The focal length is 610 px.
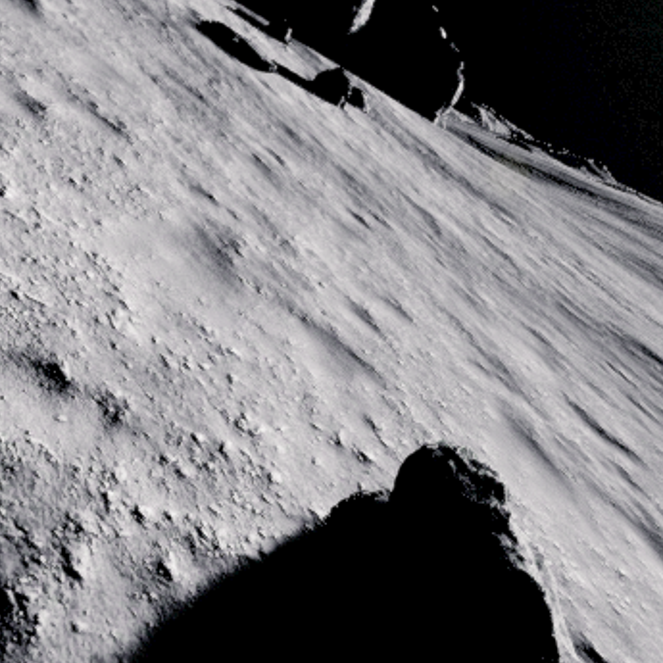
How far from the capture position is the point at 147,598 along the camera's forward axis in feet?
9.94

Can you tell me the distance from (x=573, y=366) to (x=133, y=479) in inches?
383

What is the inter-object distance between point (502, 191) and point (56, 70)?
97.3 ft

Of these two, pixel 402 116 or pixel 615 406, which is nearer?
pixel 615 406

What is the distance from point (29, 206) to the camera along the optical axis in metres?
4.91

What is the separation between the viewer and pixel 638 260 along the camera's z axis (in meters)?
38.6

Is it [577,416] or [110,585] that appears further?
[577,416]

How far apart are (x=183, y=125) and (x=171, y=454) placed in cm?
654

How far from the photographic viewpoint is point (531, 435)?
24.2 feet

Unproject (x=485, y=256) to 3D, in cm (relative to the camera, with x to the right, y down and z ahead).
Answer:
(410, -203, 1582)

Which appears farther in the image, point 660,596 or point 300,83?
point 300,83

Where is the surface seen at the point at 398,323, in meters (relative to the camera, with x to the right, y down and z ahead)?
(0.87, -0.14, 7.76)

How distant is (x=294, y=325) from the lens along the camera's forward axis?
237 inches

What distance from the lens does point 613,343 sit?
1598cm

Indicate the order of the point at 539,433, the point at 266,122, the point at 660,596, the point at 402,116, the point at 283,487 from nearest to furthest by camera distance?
the point at 283,487 < the point at 660,596 < the point at 539,433 < the point at 266,122 < the point at 402,116

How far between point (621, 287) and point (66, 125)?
26199mm

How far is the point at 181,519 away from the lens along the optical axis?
3472mm

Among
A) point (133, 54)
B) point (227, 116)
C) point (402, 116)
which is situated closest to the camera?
point (133, 54)

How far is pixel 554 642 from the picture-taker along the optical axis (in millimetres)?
3680

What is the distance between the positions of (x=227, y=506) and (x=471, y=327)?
21.5 feet

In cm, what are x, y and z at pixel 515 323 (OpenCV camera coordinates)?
(357, -19, 1160)

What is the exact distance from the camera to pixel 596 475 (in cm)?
758

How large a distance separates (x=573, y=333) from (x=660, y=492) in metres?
6.14
